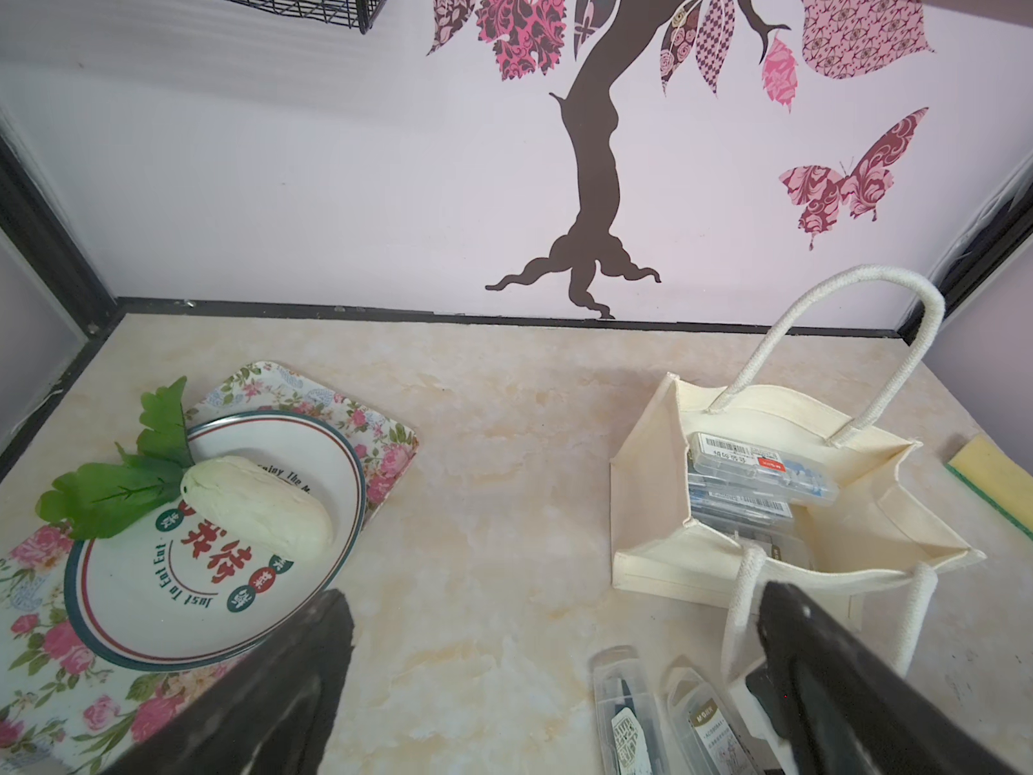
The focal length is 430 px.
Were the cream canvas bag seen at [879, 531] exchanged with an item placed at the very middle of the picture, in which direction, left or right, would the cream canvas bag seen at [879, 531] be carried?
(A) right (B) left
B
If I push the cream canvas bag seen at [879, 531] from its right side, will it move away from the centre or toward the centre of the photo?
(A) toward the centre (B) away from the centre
A
